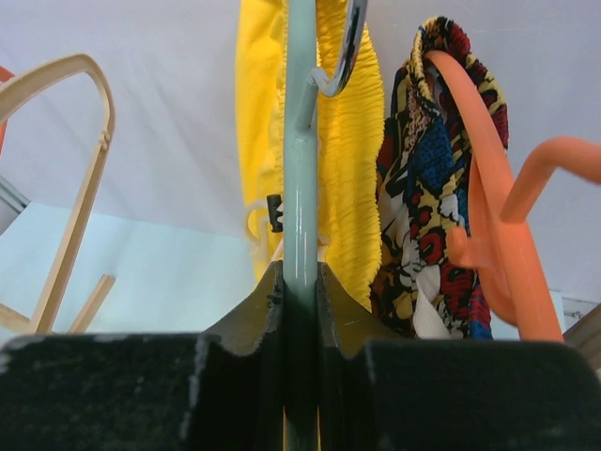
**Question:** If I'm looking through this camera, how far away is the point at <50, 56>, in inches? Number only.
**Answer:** 18.1

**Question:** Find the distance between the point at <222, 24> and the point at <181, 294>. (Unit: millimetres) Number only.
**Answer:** 458

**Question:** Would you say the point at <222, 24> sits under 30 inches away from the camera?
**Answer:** Yes.

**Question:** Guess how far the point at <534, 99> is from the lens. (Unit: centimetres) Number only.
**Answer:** 33.7

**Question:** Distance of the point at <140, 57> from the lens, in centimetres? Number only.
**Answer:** 42.5

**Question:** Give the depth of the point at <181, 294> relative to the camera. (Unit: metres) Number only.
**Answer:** 0.659

